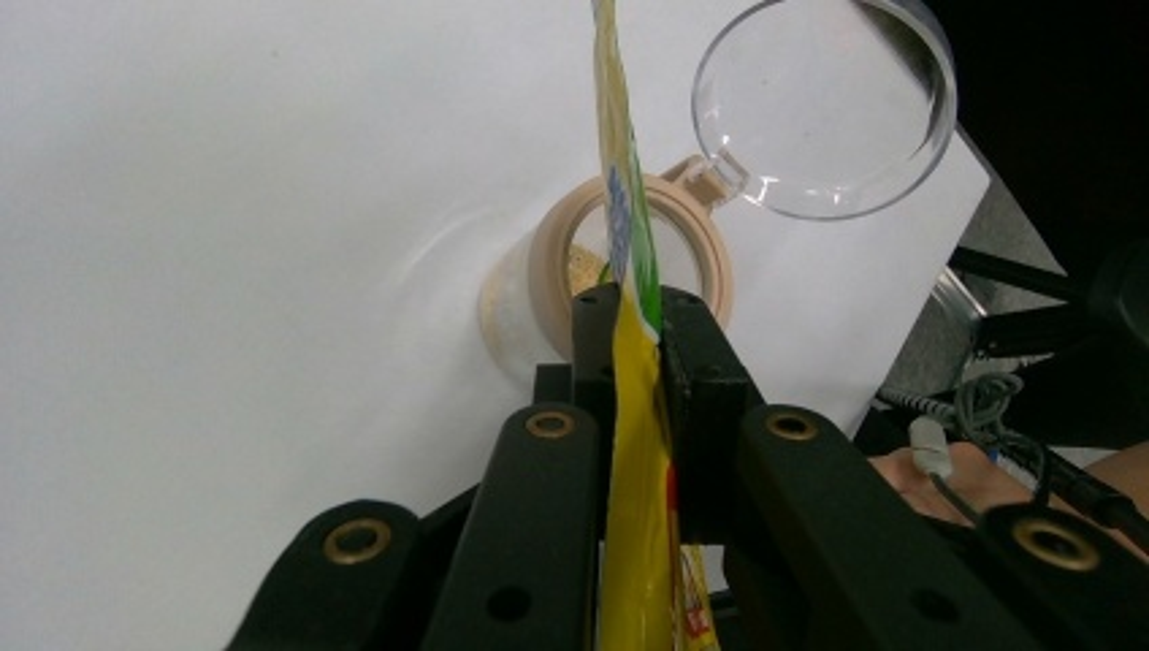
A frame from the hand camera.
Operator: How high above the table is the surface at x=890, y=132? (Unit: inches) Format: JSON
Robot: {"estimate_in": 6.0}
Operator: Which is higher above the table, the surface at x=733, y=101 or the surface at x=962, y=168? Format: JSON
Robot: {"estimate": "surface at x=733, y=101"}
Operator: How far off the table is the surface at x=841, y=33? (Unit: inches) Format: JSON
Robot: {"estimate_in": 6.3}
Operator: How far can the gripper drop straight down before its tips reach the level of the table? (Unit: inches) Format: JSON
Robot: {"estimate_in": 7.1}
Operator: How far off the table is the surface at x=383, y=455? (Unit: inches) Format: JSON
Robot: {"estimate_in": 0.0}
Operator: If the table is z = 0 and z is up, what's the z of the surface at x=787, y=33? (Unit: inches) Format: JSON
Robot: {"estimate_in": 5.9}
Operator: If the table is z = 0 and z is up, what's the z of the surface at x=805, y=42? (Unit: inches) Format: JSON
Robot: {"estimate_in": 5.9}
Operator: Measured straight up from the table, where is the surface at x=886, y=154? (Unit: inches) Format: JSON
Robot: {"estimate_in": 5.9}
